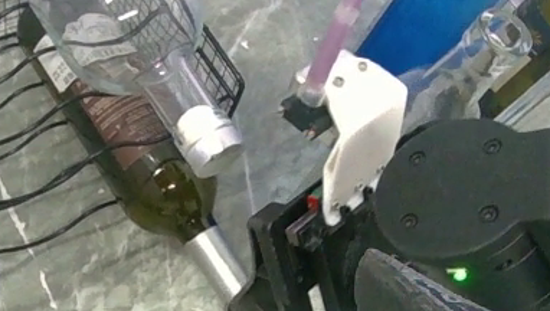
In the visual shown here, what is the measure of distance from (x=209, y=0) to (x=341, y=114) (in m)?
0.36

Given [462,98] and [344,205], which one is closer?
[344,205]

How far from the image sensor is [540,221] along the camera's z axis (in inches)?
7.93

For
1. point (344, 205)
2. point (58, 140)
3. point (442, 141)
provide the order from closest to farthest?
point (442, 141)
point (344, 205)
point (58, 140)

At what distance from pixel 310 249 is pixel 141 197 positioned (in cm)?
16.9

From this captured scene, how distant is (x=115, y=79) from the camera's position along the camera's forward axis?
1.178 ft

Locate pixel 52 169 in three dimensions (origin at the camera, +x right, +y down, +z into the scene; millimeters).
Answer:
(-178, 11, 480)

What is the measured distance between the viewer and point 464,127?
0.24m

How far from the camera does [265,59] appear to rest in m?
0.60

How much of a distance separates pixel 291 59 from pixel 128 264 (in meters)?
0.26

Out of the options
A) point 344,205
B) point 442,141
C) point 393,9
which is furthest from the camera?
point 393,9

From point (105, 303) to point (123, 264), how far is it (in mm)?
33

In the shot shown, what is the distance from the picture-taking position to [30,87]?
1.651 feet

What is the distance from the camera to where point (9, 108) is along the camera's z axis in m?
0.49

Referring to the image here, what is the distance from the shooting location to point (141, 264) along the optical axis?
0.47 meters

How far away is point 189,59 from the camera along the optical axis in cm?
37.0

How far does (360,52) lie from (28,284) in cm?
30.6

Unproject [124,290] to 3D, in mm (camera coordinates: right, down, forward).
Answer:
(-114, 101, 454)

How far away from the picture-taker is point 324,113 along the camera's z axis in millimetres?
299

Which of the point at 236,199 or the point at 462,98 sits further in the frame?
the point at 236,199

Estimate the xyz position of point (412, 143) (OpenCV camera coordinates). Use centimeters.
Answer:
(5.1, -0.4, 24.4)

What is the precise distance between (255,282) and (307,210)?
0.217ft
